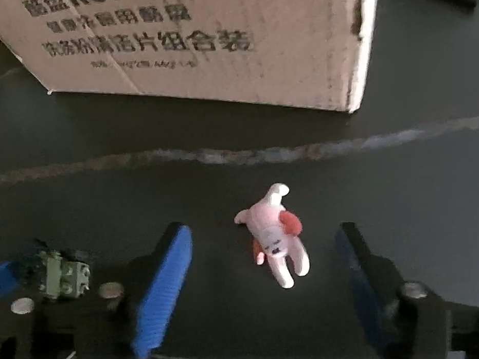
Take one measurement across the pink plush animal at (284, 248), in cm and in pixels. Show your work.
Physical span: about 3.7 cm
Endpoints: (259, 200), (299, 277)
Span in pixels = sqrt((299 - 259)^2 + (277 - 200)^2) = 87 px
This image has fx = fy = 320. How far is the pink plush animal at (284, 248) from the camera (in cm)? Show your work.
Depth = focal length * physical span / span in pixels = 320 * 3.7 / 87 = 13.6 cm
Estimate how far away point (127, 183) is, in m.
0.166
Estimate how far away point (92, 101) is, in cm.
20.3
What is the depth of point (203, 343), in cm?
12.0
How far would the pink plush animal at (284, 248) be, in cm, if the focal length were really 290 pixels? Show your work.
Depth = focal length * physical span / span in pixels = 290 * 3.7 / 87 = 12.3 cm
